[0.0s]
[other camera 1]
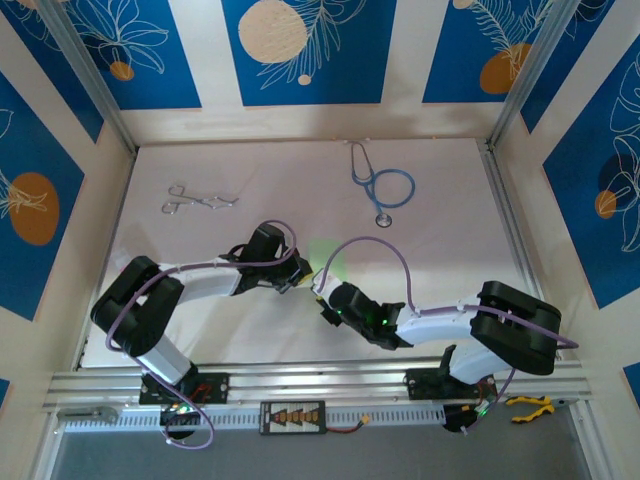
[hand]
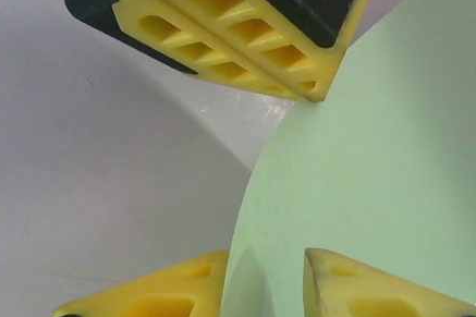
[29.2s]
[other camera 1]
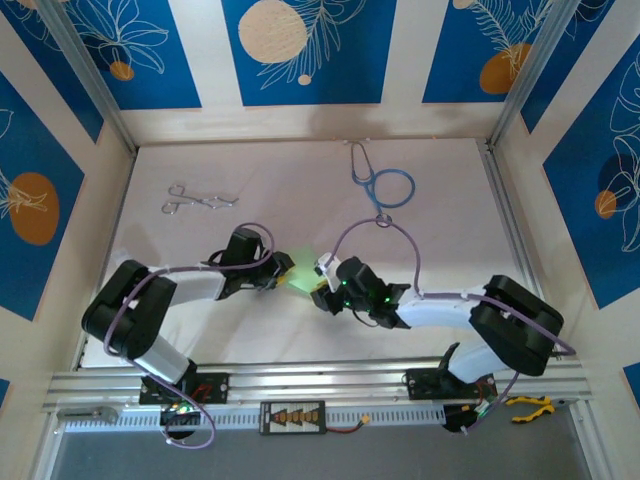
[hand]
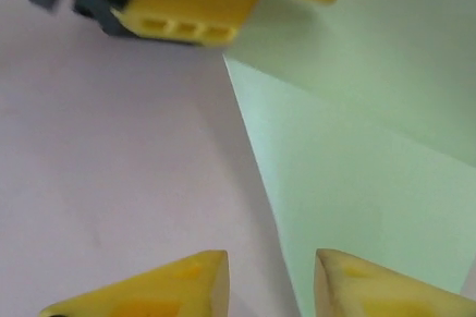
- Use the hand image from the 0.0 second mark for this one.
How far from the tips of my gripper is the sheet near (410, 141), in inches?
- 3.4 inches
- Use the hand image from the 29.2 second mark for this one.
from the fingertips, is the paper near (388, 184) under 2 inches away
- no
